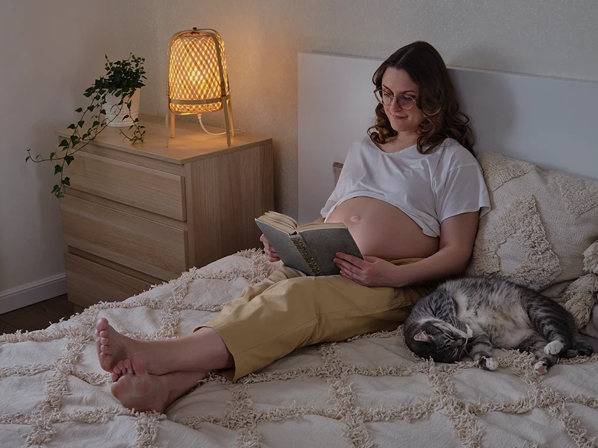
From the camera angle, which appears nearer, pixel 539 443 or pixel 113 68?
pixel 539 443

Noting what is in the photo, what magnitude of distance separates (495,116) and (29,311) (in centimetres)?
208

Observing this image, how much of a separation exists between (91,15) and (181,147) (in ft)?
3.09

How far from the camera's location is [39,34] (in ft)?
9.21

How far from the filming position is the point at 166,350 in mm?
1478

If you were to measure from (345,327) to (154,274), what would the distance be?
1106 millimetres

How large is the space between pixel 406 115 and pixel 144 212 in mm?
1083

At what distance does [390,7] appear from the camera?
2239mm

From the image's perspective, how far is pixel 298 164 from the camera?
2.56 metres

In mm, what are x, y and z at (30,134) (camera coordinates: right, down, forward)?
(-1125, -377, 2862)

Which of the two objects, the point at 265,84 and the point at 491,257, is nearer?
the point at 491,257

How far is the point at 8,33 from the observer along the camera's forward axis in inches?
107

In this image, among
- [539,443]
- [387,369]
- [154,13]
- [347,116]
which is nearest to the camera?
[539,443]

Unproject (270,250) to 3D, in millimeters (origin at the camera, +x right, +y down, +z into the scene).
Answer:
(-86, 80, 2050)

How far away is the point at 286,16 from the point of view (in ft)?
8.27

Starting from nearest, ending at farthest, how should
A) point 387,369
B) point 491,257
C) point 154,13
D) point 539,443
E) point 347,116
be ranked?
point 539,443 < point 387,369 < point 491,257 < point 347,116 < point 154,13

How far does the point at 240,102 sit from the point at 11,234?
3.68 feet

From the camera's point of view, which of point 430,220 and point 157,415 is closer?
point 157,415

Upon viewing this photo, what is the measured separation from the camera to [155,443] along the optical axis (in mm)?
1246

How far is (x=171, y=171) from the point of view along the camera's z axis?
2389 mm

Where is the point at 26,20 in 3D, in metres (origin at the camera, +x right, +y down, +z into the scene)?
(-1.10, -0.82, 2.76)

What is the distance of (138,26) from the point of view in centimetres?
301

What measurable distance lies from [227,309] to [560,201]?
0.91 m
